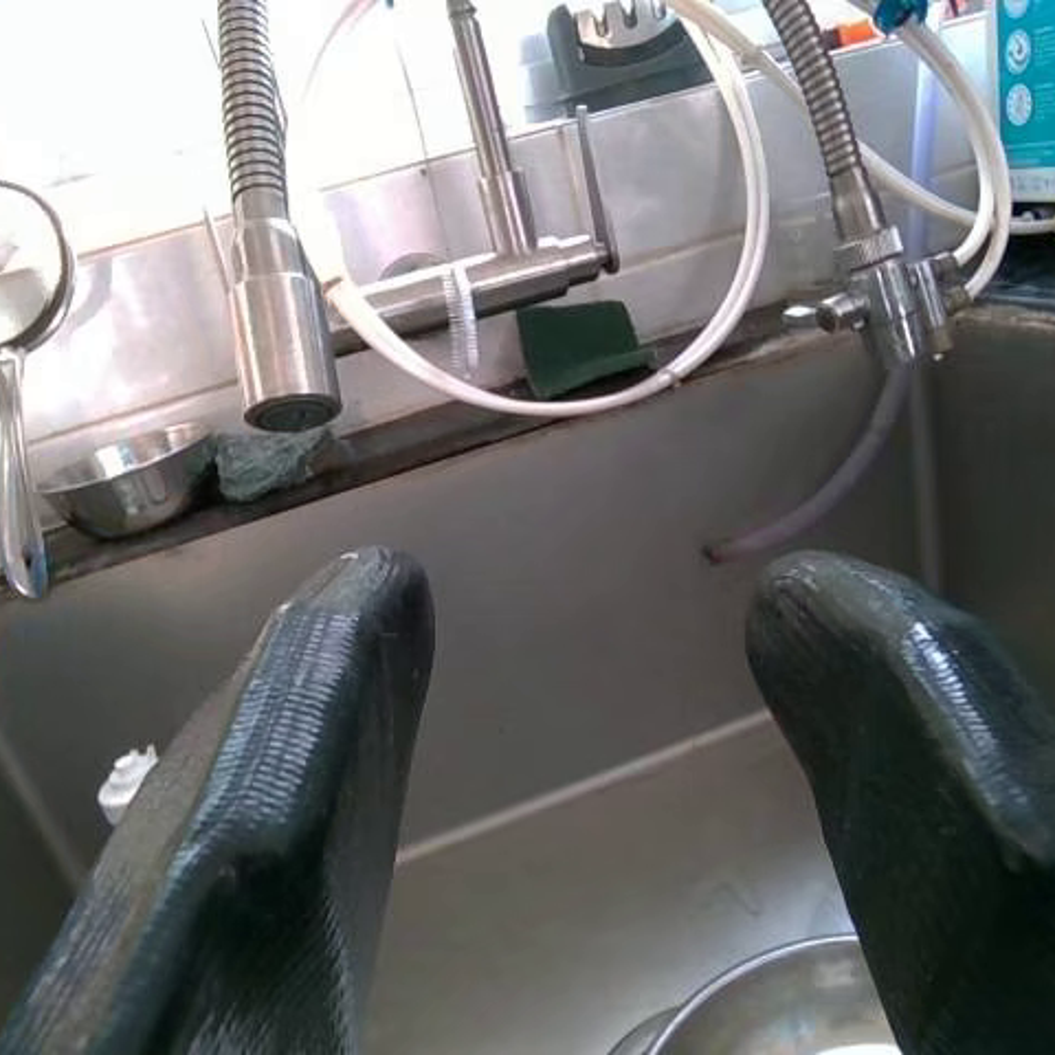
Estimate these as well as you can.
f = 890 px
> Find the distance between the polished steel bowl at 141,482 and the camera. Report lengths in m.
Around 0.410 m
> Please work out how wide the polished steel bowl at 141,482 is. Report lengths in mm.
Around 73 mm
